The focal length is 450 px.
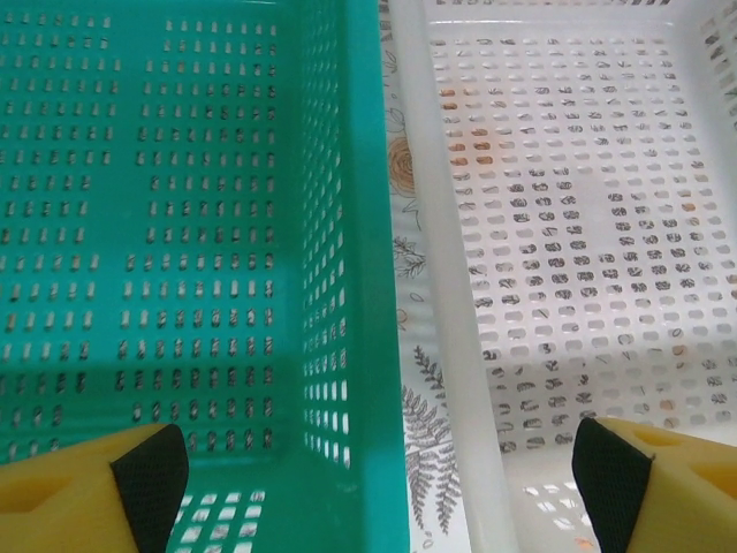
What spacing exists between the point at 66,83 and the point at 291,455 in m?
0.24

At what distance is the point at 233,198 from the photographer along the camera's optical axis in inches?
9.81

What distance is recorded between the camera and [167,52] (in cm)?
26.7

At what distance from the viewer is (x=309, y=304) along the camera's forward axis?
0.700 ft

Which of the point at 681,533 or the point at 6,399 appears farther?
the point at 6,399

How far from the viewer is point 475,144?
274 mm

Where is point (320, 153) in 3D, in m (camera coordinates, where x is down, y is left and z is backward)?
(-0.055, 0.023, -0.199)

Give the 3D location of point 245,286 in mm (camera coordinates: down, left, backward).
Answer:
(5, 67, -238)

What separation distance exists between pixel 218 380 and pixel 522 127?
0.23 m

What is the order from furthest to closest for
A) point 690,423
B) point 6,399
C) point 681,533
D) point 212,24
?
point 212,24 > point 690,423 > point 6,399 > point 681,533

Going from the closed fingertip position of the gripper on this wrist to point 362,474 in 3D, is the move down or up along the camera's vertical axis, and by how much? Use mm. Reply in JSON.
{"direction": "down", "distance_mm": 22}

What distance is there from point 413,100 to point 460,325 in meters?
0.14

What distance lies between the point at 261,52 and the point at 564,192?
0.20 meters

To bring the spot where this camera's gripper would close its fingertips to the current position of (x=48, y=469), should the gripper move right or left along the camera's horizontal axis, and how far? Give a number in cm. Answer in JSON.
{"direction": "left", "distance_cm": 5.4}

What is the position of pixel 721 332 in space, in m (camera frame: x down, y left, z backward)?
(0.032, -0.203, -0.258)

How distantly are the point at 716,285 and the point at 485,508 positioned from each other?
0.628 feet

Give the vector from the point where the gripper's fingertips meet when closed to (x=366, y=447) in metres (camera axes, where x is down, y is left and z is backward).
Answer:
(0.014, 0.003, -0.035)

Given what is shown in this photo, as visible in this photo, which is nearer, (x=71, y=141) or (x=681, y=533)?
(x=681, y=533)

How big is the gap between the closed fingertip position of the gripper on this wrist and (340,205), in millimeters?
91

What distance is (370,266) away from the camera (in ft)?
0.47

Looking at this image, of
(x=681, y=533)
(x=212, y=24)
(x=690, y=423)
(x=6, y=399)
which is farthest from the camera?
(x=212, y=24)

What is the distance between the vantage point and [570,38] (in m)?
0.30

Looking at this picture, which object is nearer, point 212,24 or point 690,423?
point 690,423

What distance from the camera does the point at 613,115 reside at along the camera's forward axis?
29.1cm

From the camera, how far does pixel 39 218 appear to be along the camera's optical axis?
235 millimetres

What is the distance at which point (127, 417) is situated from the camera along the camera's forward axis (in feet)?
0.71

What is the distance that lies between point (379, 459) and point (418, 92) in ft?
0.73
